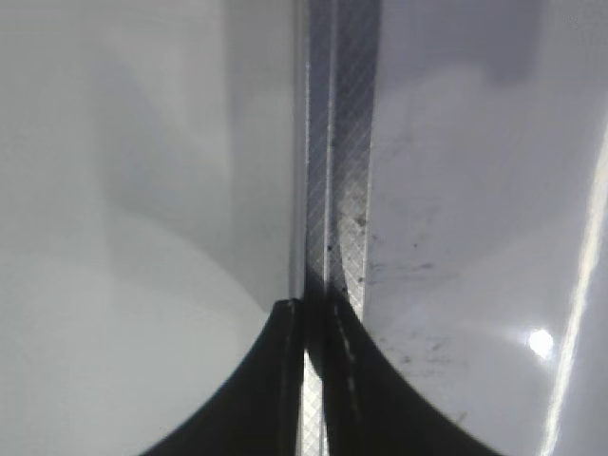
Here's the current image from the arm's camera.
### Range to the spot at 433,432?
6.6cm

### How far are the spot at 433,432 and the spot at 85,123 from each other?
8.9cm

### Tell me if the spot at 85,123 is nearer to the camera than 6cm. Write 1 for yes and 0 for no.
0

